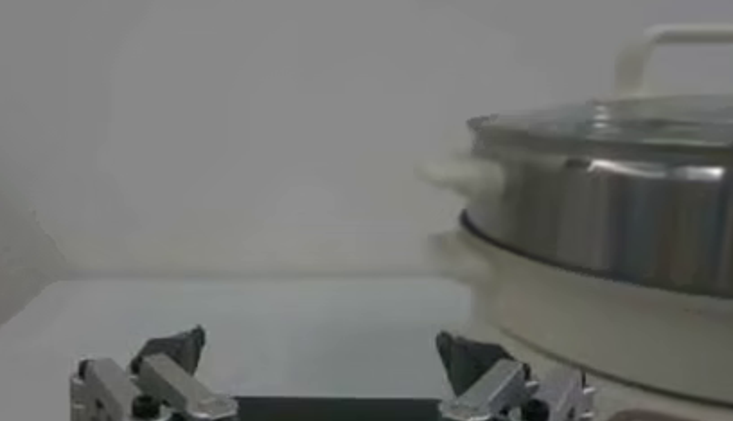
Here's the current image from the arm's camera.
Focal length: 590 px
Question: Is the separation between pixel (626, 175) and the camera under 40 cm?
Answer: yes

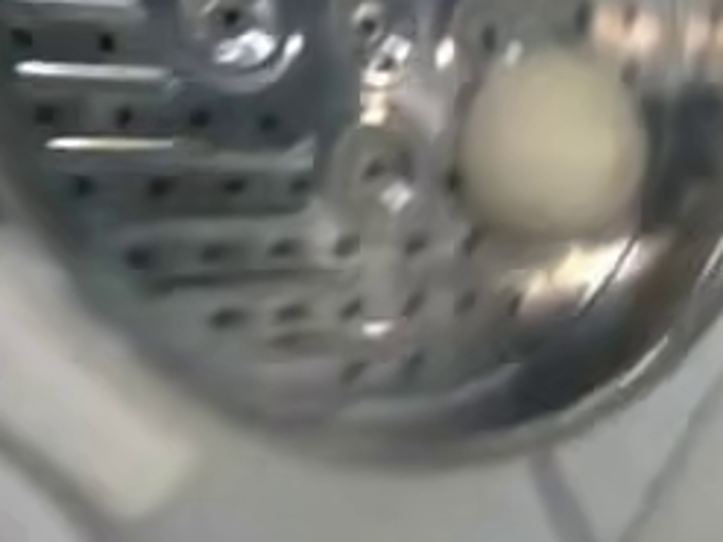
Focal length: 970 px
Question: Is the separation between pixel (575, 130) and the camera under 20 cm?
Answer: no

